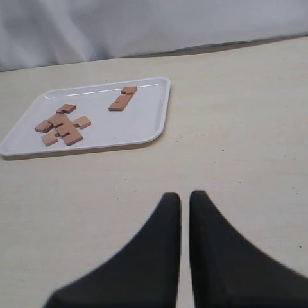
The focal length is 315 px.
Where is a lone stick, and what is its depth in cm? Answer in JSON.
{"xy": [123, 99], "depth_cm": 53.2}
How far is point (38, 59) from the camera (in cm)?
72.7
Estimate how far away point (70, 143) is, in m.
0.454
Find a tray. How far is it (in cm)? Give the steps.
Location: (145, 122)
Edge pixels: (11, 128), (167, 109)
Apparent size = √((167 - 11)² + (128 - 109)²) = 157 px
Actual size ≈ 25.3 cm
Depth = focal length · actual size / apparent size = 315 · 25.3 / 157 = 50.8 cm
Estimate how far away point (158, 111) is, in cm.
49.4
